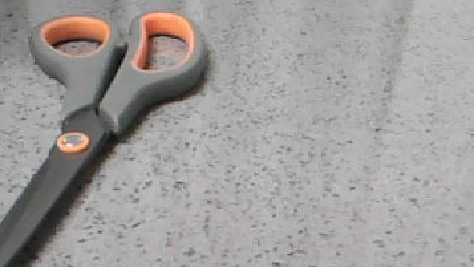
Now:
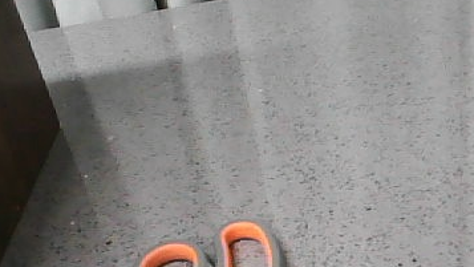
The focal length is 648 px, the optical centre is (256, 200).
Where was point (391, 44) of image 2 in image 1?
out of view
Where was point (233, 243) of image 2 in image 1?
[152, 36]
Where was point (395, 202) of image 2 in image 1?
[331, 32]
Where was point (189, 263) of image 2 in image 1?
[99, 43]
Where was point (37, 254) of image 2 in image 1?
out of view
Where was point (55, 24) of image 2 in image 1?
out of view
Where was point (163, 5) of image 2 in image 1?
out of view
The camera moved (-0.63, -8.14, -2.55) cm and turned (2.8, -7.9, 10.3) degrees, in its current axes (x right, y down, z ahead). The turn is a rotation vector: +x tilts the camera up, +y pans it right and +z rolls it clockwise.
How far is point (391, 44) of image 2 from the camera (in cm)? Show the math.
In image 1: out of view, so can't triangulate
Depth by eye ≈ 53.8 cm
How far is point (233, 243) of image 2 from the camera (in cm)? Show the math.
In image 1: (152, 36)
Lens distortion: small
With the camera's turn undone = (152, 36) rotated by (-2.8, 7.9, -10.3) degrees = (218, 84)
Shift in y = 84 − 243 = -159 px
Pixels from centre = 84 − 200 = -116 px
Depth = (focal length × move down − pixels from centre × move ahead) ÷ shift = (648 × (-8.14) − (-116) × (-2.55)) ÷ (-159) = (-5274.72 − 295.8) ÷ (-159) = -5570.52 ÷ (-159) = 35.0 cm
